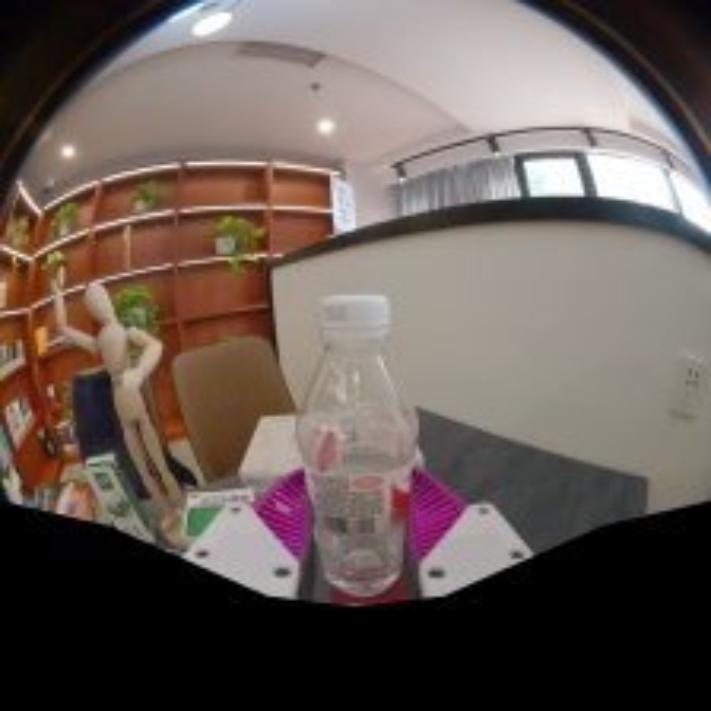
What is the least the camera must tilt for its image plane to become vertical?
about 15 deg
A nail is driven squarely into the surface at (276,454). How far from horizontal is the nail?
about 88 deg
